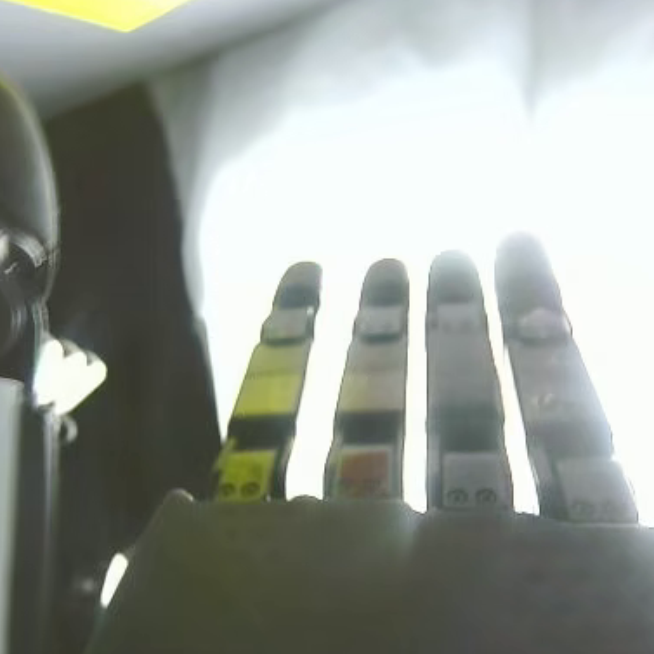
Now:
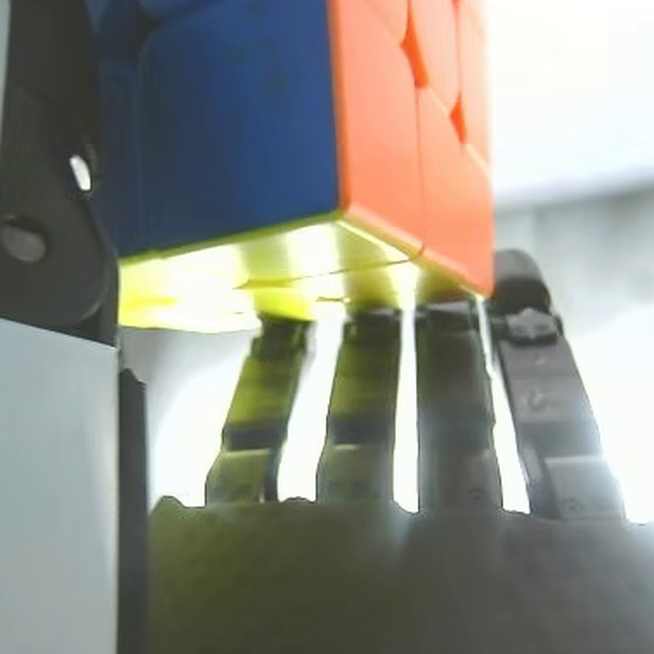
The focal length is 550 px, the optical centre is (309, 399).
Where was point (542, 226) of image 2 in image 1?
[479, 3]
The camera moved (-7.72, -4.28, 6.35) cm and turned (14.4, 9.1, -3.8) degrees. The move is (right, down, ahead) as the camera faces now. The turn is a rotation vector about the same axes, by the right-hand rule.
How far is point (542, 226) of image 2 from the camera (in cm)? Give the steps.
Match in image 1: (479, 3)
Lens distortion: too large to triangulate
Estimated depth ~ 31.7 cm
